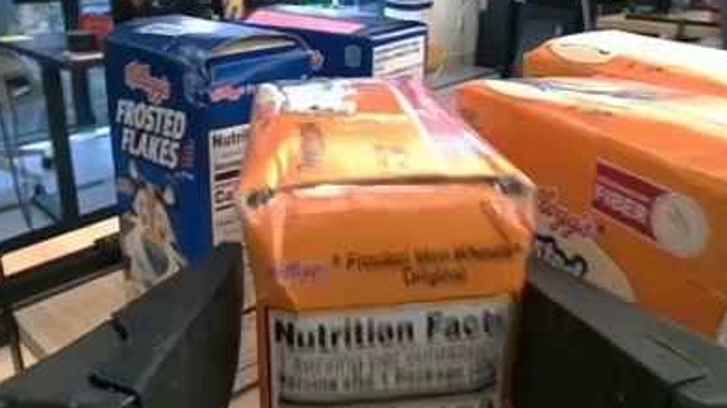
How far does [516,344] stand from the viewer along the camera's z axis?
0.298ft

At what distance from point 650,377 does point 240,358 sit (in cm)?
16.4

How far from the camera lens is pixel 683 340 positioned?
72 mm

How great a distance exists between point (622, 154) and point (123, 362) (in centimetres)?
7.9

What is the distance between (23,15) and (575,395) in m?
3.76

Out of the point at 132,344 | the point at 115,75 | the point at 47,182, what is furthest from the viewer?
the point at 47,182

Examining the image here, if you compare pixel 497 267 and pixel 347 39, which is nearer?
pixel 497 267

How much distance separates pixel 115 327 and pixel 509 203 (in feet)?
0.17

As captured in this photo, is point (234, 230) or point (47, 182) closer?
point (234, 230)

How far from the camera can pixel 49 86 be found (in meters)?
2.23

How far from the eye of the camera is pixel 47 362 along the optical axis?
64 millimetres

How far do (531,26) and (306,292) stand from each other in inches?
139.97

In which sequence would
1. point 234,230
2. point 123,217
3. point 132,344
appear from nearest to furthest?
point 132,344
point 234,230
point 123,217

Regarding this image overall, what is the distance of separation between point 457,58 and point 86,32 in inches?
142.78

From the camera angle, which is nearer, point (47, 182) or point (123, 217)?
point (123, 217)

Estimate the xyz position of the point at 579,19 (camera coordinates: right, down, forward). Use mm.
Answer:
(1090, -938, 3079)

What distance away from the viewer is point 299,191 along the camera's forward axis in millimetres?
75

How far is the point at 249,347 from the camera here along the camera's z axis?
0.21 m

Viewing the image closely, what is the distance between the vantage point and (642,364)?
6.6 cm

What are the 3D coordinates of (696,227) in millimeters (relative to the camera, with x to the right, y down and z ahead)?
(47, 3, 89)

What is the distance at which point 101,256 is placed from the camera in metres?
0.56

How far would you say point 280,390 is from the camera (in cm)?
8.1

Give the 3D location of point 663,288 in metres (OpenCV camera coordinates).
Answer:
(0.044, 0.012, 0.094)
